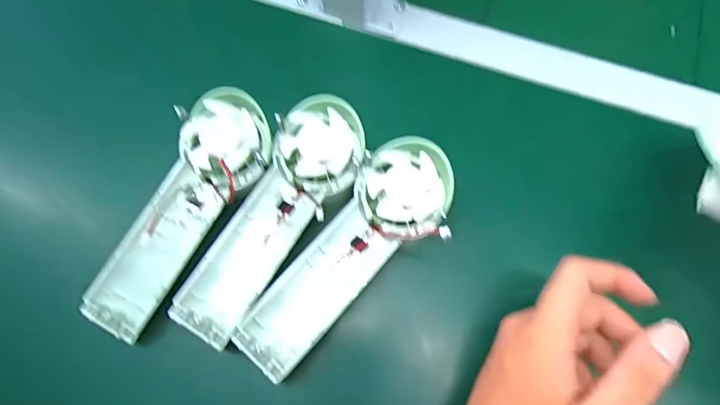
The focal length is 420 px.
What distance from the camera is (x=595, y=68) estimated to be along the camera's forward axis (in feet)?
1.21

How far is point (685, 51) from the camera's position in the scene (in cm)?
37.2

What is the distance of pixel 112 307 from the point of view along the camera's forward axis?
278 millimetres

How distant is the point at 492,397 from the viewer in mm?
230

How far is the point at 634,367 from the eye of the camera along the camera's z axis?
199 mm

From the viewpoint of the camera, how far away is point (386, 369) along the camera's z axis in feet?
1.00

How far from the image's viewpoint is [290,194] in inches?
11.77

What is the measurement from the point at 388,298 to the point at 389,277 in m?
0.02

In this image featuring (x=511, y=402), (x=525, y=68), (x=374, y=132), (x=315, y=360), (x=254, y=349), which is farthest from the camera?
(x=525, y=68)

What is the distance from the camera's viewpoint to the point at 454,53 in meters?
0.37

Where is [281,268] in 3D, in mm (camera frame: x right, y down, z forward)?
(-51, 43, 275)

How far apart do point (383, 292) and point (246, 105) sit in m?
0.16

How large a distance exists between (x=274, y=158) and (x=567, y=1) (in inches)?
13.06

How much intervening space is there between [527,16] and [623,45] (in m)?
0.09

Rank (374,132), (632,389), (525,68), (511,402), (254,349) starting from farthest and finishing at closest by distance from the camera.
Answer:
1. (525,68)
2. (374,132)
3. (254,349)
4. (511,402)
5. (632,389)

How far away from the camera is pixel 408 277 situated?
0.32 m

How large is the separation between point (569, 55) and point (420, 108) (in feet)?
0.49

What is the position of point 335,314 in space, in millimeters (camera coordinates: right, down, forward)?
(-16, 71, 266)

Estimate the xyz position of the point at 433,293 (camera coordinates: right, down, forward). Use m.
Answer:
(0.056, 0.069, 0.320)

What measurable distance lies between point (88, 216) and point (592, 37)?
609mm

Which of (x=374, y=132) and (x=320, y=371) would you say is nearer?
(x=320, y=371)

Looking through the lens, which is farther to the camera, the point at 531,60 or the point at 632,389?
the point at 531,60

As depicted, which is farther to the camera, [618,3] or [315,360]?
[618,3]
